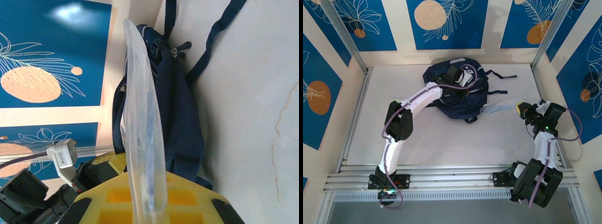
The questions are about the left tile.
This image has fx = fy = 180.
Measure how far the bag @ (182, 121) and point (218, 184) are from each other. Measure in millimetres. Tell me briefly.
Between the bag @ (182, 121) and point (218, 184), the distance is 122 millimetres.
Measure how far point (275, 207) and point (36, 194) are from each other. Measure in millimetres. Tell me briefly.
Between point (275, 207) and point (36, 194), the distance is 364 millimetres.
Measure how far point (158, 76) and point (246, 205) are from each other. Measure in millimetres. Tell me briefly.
Between point (158, 76) and point (246, 205), the distance is 238 millimetres.
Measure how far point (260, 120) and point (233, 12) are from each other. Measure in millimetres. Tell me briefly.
Between point (260, 120) and point (233, 12), the distance is 157 millimetres.
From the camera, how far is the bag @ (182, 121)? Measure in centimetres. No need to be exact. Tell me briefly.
The z-distance from the camera to the bag @ (182, 121) is 30 centimetres.
